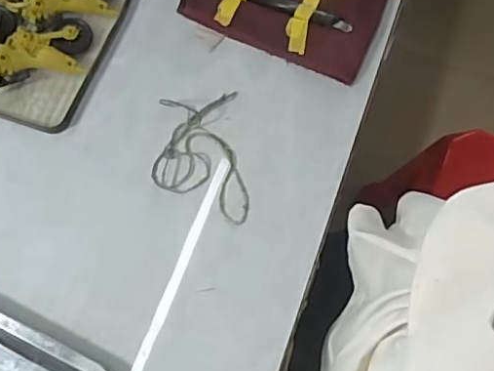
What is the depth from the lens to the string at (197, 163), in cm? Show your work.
Edges: (233, 92), (233, 225)
Real size parallel to the image plane ≈ 12.4 cm
Size in pixels = 225 - 92 = 133 px
Focal length ≈ 560 px
Depth = focal length × real size / size in pixels = 560 × 12.4 / 133 = 52.2 cm
